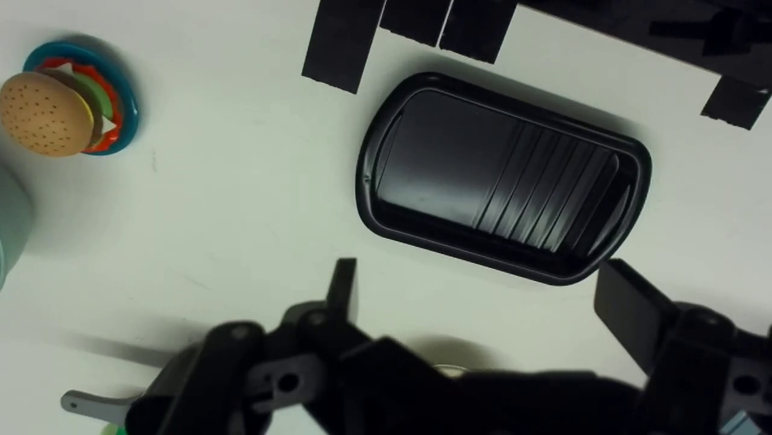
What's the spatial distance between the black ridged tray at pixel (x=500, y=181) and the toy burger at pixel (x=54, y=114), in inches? 14.8 in
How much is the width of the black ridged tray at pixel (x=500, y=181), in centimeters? 15.5 cm
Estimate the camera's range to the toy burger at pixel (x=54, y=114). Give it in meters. 0.348 m
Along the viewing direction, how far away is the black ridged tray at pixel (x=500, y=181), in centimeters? 41.7 cm
